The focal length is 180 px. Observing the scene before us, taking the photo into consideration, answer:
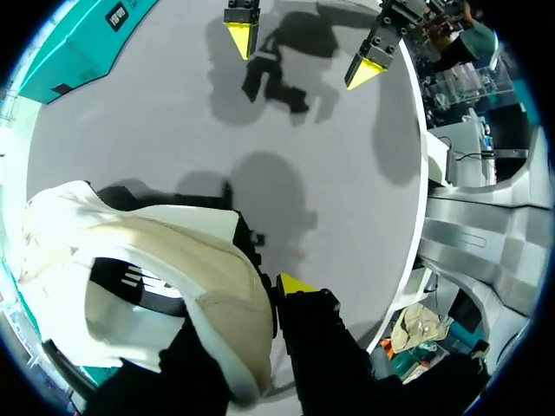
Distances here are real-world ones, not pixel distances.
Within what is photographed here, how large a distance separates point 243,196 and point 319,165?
0.108 m

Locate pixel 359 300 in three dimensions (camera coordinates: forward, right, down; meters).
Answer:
(0.279, 0.162, 0.171)

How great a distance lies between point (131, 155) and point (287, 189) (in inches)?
8.72

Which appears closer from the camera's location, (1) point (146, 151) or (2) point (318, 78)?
(1) point (146, 151)

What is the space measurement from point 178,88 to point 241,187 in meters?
0.170

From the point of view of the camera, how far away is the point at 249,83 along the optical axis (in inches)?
8.10

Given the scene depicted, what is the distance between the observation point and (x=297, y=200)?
0.773ft

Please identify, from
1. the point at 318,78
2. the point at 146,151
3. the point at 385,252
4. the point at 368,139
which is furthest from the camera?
the point at 385,252

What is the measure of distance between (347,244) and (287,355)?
0.811ft

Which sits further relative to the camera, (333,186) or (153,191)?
(333,186)

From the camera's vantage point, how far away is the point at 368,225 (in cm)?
26.0

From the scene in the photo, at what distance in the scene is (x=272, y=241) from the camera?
0.237 metres

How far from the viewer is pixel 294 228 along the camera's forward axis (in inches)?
9.44

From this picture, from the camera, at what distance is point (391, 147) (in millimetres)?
253

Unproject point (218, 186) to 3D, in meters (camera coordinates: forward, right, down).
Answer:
(0.217, -0.065, -0.025)

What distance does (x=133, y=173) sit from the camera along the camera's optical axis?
0.638 feet

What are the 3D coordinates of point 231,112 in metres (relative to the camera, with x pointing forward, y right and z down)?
(0.208, -0.050, -0.121)

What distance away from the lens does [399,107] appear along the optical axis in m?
0.250

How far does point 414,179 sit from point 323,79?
0.249 meters

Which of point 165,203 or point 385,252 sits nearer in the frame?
point 165,203

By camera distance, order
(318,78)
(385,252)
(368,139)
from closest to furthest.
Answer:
1. (318,78)
2. (368,139)
3. (385,252)

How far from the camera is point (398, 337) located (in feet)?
2.909

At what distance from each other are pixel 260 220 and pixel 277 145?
0.321 ft
